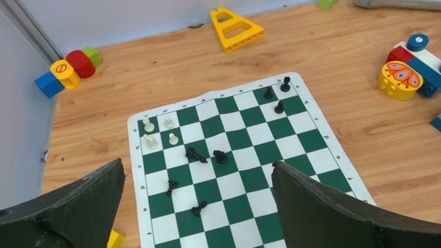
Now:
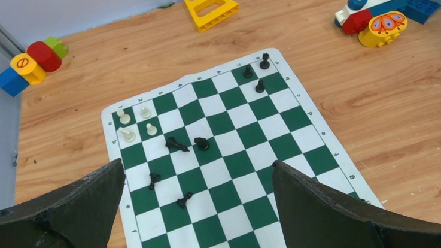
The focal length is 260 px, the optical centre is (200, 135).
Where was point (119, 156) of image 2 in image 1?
[140, 161]
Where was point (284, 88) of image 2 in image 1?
[302, 111]
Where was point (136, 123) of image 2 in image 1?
[159, 132]
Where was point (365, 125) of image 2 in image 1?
[381, 153]
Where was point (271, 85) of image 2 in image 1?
[290, 107]
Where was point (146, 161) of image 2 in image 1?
[166, 168]
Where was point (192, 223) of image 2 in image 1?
[204, 231]
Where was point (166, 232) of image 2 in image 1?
[179, 237]
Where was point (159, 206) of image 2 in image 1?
[174, 212]
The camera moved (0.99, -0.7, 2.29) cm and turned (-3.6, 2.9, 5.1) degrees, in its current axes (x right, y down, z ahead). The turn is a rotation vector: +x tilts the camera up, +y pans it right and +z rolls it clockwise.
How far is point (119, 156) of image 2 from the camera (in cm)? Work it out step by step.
Match in image 1: (140, 161)
Lens distortion: small
Without the rotation = (140, 161) rotated by (3.6, -2.9, -5.1) degrees = (128, 151)
Disparity in x = 128 - 119 = 9 px, too small to triangulate
Depth ≈ 41.2 cm
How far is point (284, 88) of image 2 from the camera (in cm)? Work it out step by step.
Match in image 1: (302, 111)
Lens distortion: small
Without the rotation = (302, 111) rotated by (3.6, -2.9, -5.1) degrees = (285, 87)
Disparity in x = 285 - 284 = 1 px, too small to triangulate
Depth ≈ 42.9 cm
